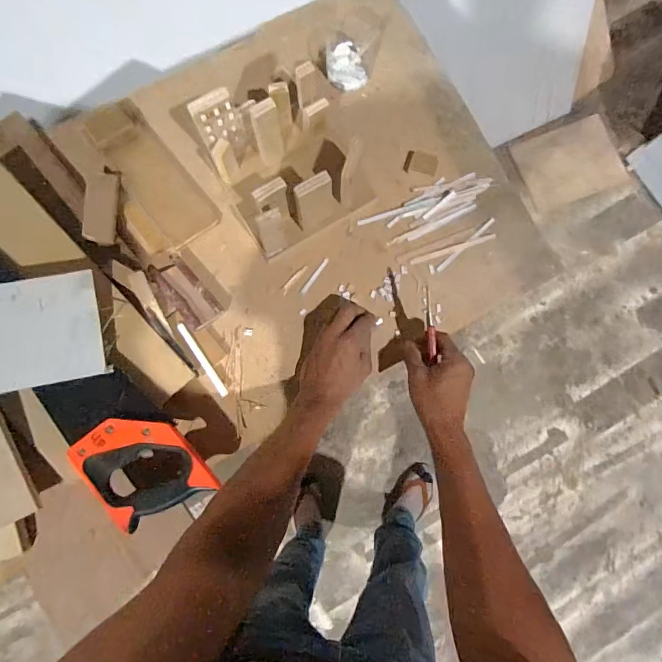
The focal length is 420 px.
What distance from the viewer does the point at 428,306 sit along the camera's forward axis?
568 mm

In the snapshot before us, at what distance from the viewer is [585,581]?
120.3cm

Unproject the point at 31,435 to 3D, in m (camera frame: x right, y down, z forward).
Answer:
(-0.349, 0.122, 0.492)

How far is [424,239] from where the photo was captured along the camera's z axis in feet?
1.899

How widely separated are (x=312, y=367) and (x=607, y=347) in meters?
1.126

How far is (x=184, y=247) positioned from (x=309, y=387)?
0.809ft

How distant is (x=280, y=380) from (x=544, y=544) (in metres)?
1.113

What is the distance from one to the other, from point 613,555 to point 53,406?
1446 millimetres

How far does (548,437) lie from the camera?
125.3 centimetres

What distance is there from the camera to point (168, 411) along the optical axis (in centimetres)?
51.9

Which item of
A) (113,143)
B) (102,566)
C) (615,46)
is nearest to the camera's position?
(102,566)

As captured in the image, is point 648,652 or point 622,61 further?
point 622,61

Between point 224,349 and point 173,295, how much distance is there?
0.304 ft

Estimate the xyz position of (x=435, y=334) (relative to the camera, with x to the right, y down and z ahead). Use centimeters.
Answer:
(12.4, 0.5, 50.2)

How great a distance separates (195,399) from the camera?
0.530m

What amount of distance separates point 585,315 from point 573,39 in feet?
2.643

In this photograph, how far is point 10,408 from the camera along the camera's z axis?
1.581 ft

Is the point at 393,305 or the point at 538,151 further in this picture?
the point at 538,151

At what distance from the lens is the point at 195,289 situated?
0.539 meters

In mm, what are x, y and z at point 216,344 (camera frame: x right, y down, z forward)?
(-147, 17, 542)

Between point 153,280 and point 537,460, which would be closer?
point 153,280

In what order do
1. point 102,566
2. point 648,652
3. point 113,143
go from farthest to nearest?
point 648,652 > point 113,143 > point 102,566

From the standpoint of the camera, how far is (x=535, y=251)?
0.586 metres
